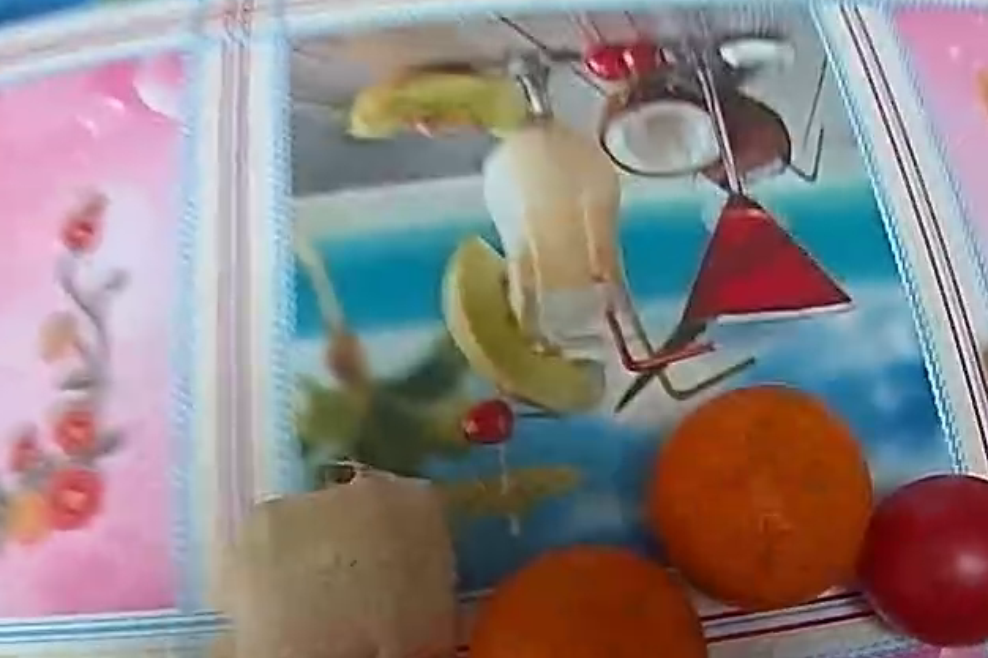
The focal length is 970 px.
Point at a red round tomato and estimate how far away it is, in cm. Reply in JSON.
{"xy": [952, 557], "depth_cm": 14.7}
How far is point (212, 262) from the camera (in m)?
0.178
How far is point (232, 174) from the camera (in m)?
0.184
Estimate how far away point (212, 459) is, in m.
0.166
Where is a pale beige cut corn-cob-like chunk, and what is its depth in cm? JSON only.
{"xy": [336, 589], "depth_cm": 16.0}
